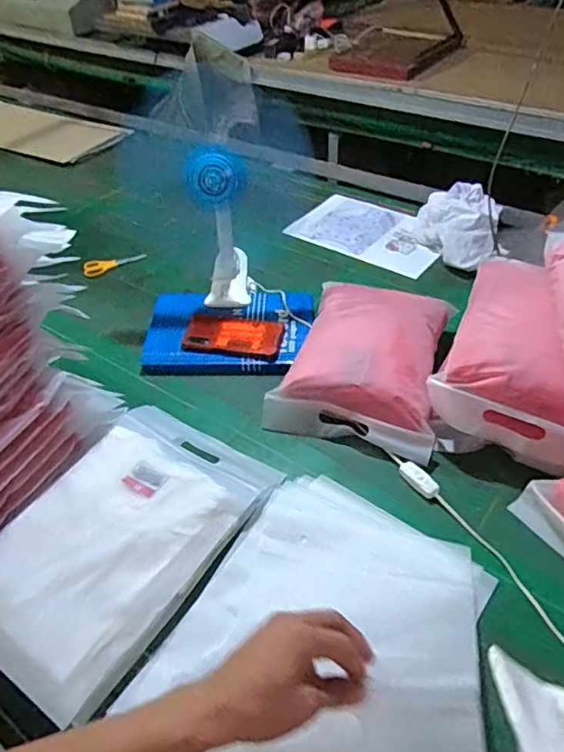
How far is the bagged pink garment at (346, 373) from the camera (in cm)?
84.5
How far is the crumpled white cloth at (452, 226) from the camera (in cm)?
112.9
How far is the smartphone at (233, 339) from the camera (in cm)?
92.2
